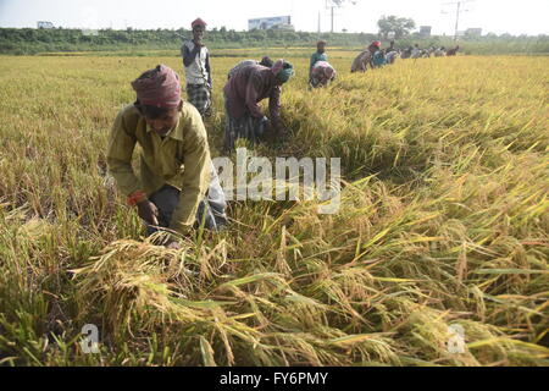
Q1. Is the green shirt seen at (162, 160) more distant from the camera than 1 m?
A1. Yep.

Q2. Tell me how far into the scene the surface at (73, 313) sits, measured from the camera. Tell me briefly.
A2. About 1.74 m.

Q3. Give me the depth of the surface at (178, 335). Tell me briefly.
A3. Depth: 1.64 m.

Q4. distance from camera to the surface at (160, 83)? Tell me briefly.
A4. About 1.72 m.

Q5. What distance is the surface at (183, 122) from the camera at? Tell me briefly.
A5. Roughly 1.97 m.

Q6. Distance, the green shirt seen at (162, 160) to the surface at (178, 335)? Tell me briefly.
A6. Just about 0.95 m.

